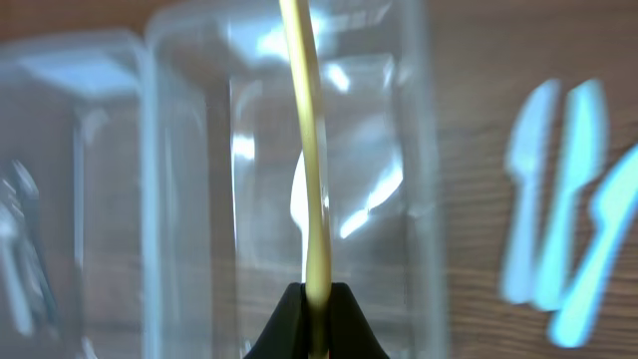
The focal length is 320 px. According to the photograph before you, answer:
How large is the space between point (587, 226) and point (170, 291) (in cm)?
37.0

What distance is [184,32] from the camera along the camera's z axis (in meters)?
0.234

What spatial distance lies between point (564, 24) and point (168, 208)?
0.388 metres

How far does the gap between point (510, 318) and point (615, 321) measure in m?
0.069

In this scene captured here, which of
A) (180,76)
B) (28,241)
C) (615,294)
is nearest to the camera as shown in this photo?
(615,294)

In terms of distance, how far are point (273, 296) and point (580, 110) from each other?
29.7cm

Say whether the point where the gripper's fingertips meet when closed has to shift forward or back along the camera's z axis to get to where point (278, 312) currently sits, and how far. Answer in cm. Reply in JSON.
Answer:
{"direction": "back", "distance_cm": 2.2}

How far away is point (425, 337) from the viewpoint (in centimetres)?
26.7

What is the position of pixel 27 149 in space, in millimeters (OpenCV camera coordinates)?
(-341, -35, 379)

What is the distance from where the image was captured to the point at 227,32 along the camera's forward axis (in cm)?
24.3

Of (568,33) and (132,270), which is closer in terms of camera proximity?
(568,33)

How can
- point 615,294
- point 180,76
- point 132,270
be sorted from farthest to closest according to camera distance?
point 132,270 > point 180,76 > point 615,294

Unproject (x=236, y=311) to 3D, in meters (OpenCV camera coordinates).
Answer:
(-0.075, 0.126, 0.306)

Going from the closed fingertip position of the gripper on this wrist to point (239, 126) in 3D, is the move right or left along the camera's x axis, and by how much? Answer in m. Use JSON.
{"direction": "left", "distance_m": 0.074}

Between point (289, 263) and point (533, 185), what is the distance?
0.702 feet

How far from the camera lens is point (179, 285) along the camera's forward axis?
0.322m

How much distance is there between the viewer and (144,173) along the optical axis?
337mm

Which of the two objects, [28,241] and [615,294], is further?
[28,241]

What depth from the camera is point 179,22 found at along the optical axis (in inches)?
8.89

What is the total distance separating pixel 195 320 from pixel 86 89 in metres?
0.257

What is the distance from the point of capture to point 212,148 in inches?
12.64

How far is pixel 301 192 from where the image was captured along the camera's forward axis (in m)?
0.297

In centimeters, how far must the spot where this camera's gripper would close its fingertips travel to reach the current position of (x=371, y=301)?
20.3

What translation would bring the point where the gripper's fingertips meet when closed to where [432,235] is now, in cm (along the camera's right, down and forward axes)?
(9.7, 1.3, 17.6)

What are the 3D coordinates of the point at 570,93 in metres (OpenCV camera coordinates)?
(0.200, -0.067, 0.252)

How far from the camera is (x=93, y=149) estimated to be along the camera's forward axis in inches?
14.02

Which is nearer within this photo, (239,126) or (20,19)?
(239,126)
